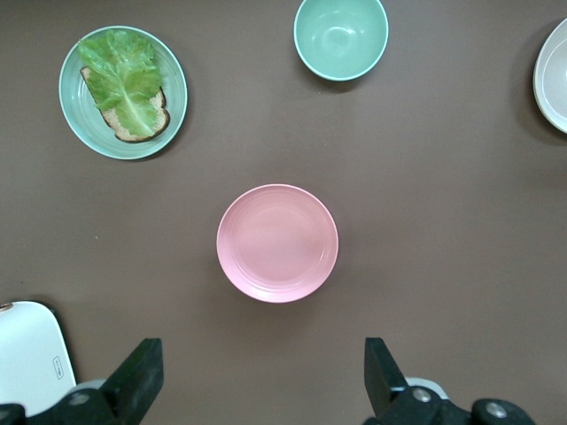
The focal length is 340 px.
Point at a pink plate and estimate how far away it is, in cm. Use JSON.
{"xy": [276, 236], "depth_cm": 57.8}
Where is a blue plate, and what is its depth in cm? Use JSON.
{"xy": [83, 117], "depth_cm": 54.5}
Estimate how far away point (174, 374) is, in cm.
61.9
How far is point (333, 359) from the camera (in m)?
0.611
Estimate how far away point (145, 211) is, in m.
0.577
